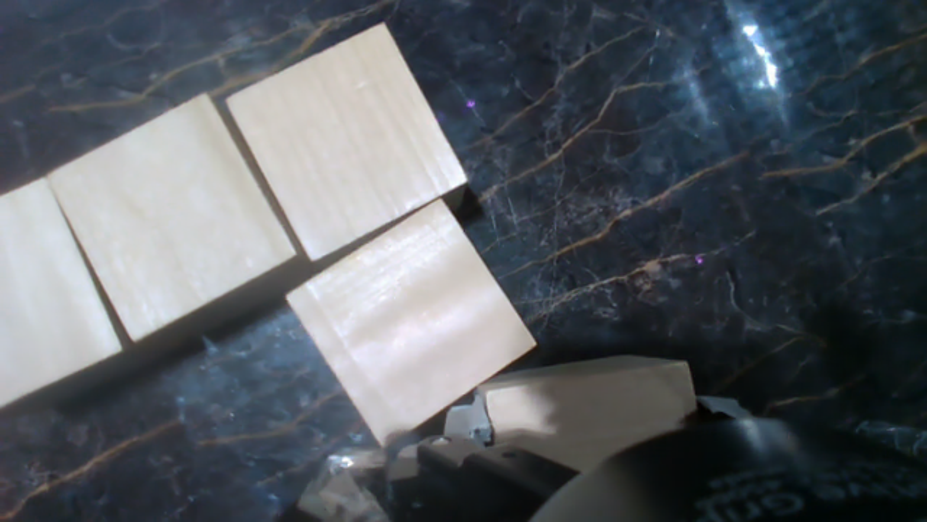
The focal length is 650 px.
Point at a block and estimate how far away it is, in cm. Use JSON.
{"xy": [407, 313], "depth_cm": 21.3}
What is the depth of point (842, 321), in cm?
27.9
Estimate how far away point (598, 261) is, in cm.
27.5
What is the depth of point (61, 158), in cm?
26.5
